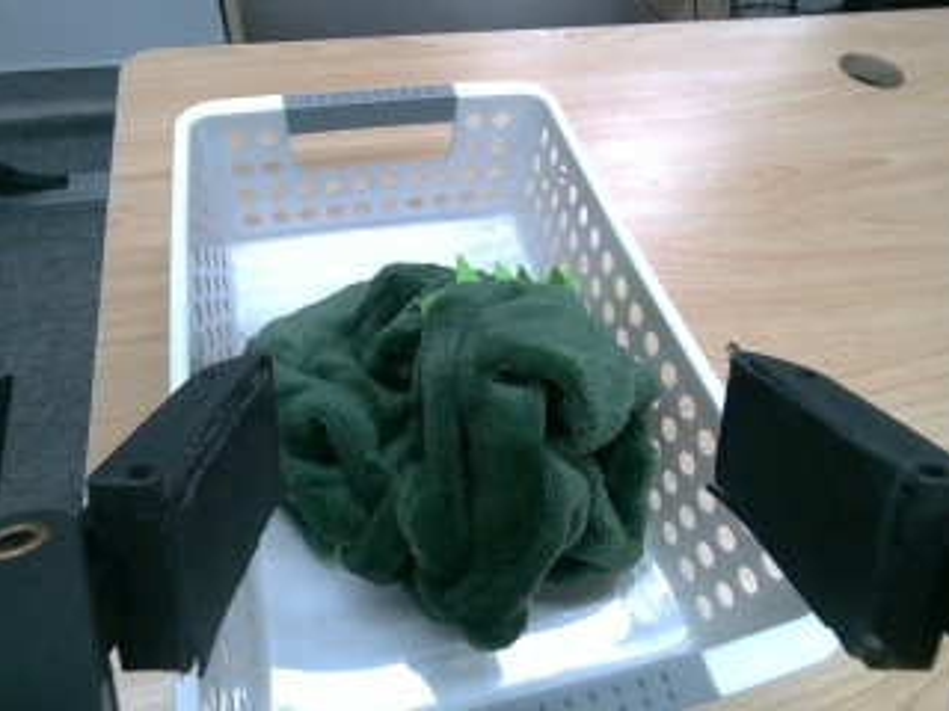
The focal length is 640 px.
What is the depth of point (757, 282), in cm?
34.3
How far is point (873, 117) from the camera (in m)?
0.450
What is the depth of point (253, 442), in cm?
8.8
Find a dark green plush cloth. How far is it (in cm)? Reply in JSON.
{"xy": [470, 457], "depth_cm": 17.9}
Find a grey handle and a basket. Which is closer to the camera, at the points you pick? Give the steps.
Grey handle: at (416, 105), depth ≈ 29.7 cm
Basket: at (698, 629), depth ≈ 22.7 cm
Depths: 22.7 < 29.7
Answer: basket
